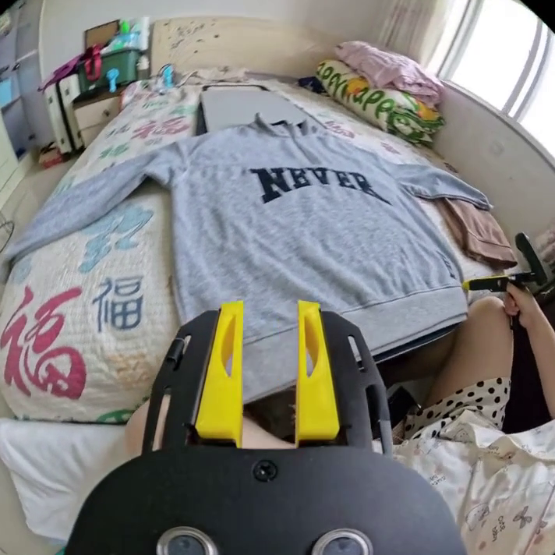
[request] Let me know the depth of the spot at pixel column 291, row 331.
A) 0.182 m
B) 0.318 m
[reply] B
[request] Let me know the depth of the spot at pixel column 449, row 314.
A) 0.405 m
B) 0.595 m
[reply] A
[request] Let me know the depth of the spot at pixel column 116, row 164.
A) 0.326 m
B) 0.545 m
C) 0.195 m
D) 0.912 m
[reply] B
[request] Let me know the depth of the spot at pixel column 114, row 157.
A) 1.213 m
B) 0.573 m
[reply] B
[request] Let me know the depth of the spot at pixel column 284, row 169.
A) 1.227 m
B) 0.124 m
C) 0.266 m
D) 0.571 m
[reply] D
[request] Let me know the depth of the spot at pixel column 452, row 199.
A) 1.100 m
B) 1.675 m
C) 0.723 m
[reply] C
